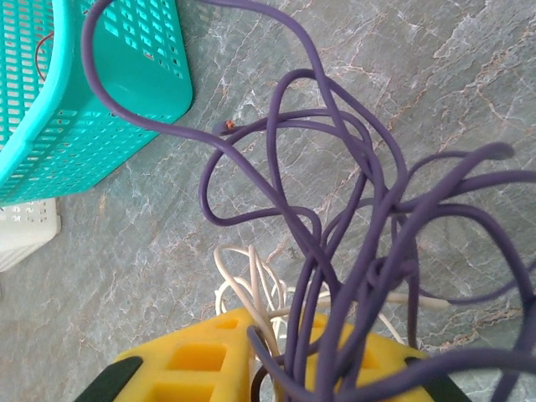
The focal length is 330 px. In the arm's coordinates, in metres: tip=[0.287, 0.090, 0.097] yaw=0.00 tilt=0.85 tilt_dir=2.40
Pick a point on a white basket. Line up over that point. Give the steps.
White basket: pixel (30, 224)
Spot straight below the gripper: (382, 281)
Gap right in the image ≈ -0.377 m
Gap up in the image ≈ 0.027 m
Image right, in the arm's axes = (cos(yaw), sin(yaw)) = (cos(0.00), sin(0.00)) = (1.000, 0.000)
Image up, in the arm's axes = (-sin(yaw), cos(yaw)) = (0.000, 1.000)
Move = gap right · image right + gap up · image up = -0.377 · (1.000, 0.000) + 0.027 · (0.000, 1.000) = (-0.377, 0.027) m
Goal = tip + move = (0.287, 0.090) + (-0.377, 0.027) = (-0.090, 0.117) m
Length of the move = √((-0.377)² + 0.027²) = 0.378 m
Lined up before moving (within 0.02 m)? 0.378 ≥ 0.02, so no
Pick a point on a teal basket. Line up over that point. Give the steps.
Teal basket: pixel (62, 142)
Spot straight below the gripper: (382, 281)
Gap right in the image ≈ -0.175 m
Gap up in the image ≈ 0.080 m
Image right, in the arm's axes = (cos(yaw), sin(yaw)) = (cos(0.00), sin(0.00)) = (1.000, 0.000)
Image up, in the arm's axes = (-sin(yaw), cos(yaw)) = (0.000, 1.000)
Move = gap right · image right + gap up · image up = -0.175 · (1.000, 0.000) + 0.080 · (0.000, 1.000) = (-0.175, 0.080) m
Goal = tip + move = (0.287, 0.090) + (-0.175, 0.080) = (0.112, 0.170) m
Length of the move = √((-0.175)² + 0.080²) = 0.192 m
Lined up before moving (within 0.02 m)? 0.192 ≥ 0.02, so no
